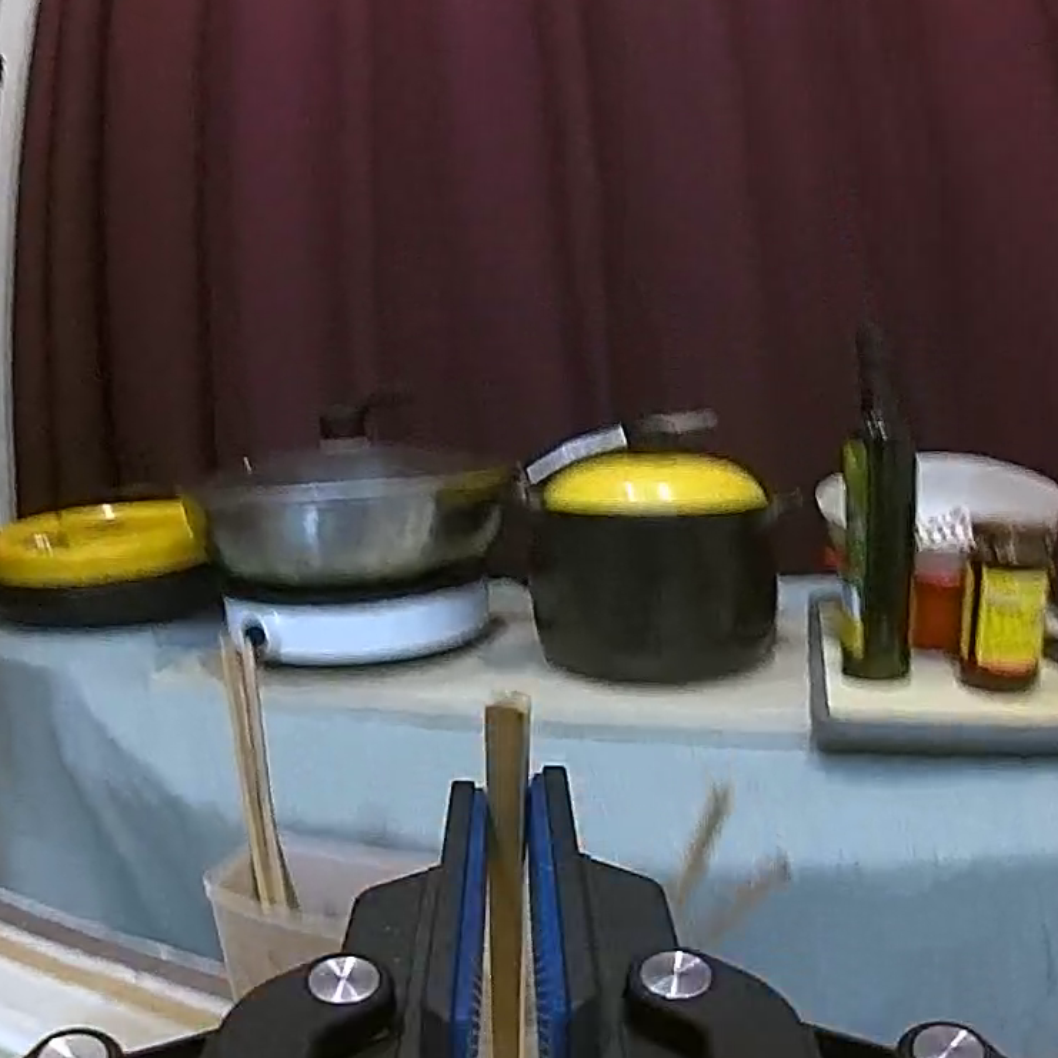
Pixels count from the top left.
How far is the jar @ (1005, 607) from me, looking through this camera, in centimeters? 55.8 centimeters
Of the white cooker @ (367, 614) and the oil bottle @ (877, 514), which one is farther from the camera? the white cooker
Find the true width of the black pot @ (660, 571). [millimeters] 207 millimeters
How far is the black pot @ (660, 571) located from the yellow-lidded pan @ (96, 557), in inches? 20.8 inches
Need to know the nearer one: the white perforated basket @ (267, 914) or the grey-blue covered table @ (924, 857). the white perforated basket
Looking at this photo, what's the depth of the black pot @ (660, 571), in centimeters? 66.6 centimeters
